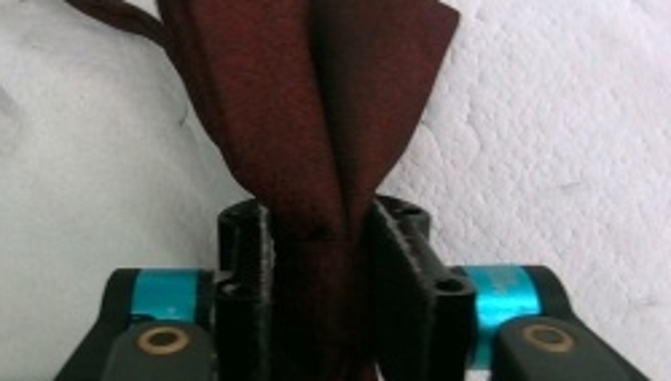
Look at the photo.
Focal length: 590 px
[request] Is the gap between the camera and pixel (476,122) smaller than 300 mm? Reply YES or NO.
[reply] YES
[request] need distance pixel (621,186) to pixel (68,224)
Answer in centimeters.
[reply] approx. 11.4 cm
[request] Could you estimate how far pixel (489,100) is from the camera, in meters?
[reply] approx. 0.128 m
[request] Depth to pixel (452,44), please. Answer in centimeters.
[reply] approx. 12.7 cm
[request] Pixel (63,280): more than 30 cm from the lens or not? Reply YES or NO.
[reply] NO
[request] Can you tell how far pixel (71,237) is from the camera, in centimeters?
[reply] approx. 11.3 cm
